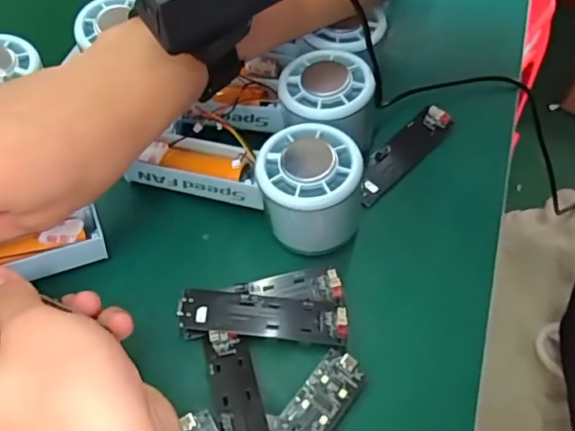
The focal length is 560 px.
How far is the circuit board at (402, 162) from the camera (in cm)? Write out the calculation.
Edges: (362, 195), (450, 115)
True span ≈ 7.9 cm
Span in pixels = √((450 - 362)² + (195 - 115)²) = 119 px
Depth = focal length × true span / span in pixels = 560 × 7.9 / 119 = 37.2 cm
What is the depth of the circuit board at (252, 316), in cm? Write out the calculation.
Edges: (178, 310), (347, 327)
True span ≈ 9.4 cm
Span in pixels = √((347 - 178)² + (327 - 310)²) = 170 px
Depth = focal length × true span / span in pixels = 560 × 9.4 / 170 = 31.0 cm
